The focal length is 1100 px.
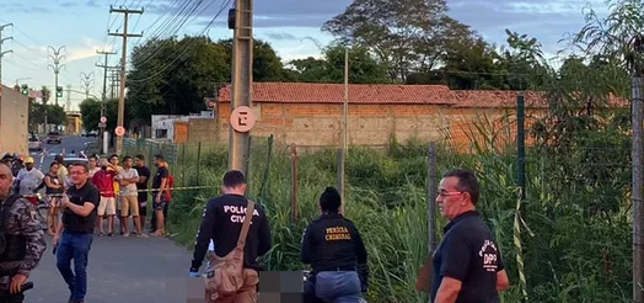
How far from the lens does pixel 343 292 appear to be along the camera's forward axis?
9078mm

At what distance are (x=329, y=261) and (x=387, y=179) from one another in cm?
1308

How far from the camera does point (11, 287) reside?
749 cm

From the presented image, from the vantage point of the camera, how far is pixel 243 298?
8619 mm

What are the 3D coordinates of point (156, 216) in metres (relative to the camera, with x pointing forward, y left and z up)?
(23.68, 3.58, -1.40)

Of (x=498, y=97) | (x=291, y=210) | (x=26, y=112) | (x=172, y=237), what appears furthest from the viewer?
(x=26, y=112)

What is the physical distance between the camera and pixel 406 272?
11.4m

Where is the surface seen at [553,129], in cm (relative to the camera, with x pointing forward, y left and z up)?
(826, -166, 16)

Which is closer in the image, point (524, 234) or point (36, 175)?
point (524, 234)

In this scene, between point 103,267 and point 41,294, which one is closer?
point 41,294

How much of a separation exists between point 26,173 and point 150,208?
666cm

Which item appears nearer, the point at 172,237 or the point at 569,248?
the point at 569,248

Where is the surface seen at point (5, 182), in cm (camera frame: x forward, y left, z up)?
(772, 226, -23)

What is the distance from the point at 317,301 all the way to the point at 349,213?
5.45 meters

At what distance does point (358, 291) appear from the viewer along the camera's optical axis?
358 inches

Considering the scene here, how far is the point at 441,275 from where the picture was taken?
6031 mm

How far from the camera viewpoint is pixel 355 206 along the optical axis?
49.3ft

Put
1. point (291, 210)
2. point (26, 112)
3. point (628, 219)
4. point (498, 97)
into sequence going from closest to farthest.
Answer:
point (628, 219) < point (498, 97) < point (291, 210) < point (26, 112)

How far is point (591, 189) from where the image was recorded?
303 inches

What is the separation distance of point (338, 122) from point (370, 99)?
2149mm

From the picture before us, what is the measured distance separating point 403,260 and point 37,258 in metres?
5.36

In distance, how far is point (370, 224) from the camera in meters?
13.6

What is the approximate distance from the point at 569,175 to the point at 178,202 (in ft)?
58.7
